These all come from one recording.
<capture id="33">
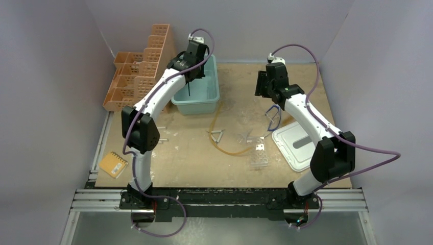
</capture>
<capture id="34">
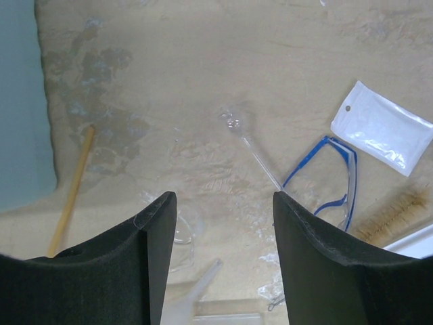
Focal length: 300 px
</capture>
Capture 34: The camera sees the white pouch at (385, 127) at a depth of 29.9 cm.
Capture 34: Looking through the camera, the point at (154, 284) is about 10.3 cm away.
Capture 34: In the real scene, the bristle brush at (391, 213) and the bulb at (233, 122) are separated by 19.2 cm, point to point.
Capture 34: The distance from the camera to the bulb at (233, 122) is 32.3 cm.
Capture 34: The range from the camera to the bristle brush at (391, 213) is 29.7 cm.
